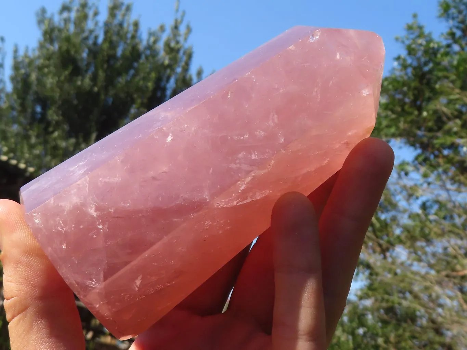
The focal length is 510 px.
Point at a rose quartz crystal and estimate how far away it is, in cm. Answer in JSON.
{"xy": [203, 172], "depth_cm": 16.4}
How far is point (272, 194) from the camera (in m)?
0.18
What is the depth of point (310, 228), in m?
0.17
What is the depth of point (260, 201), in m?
0.17
